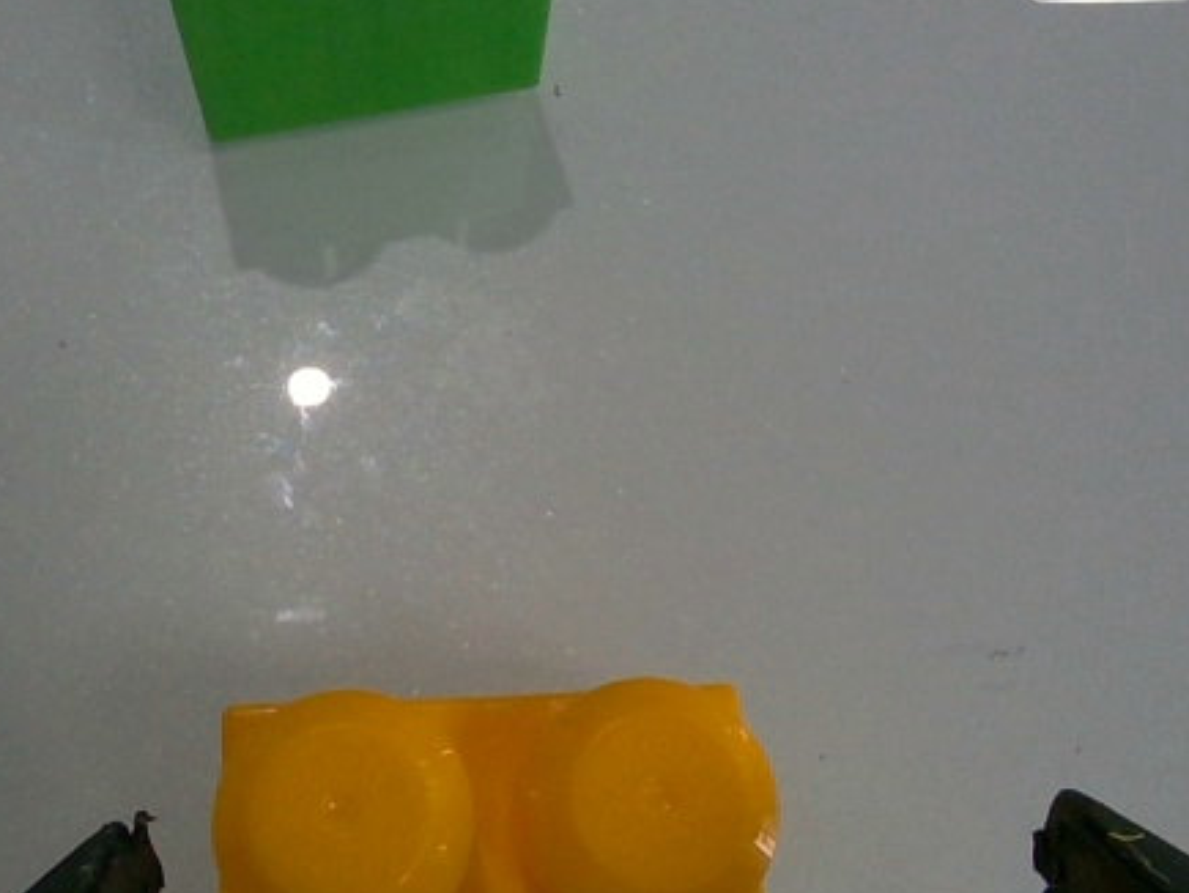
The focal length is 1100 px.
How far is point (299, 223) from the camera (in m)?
0.208
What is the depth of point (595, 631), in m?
0.184
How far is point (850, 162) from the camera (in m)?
0.219
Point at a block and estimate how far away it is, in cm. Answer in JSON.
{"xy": [593, 825], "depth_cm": 11.2}
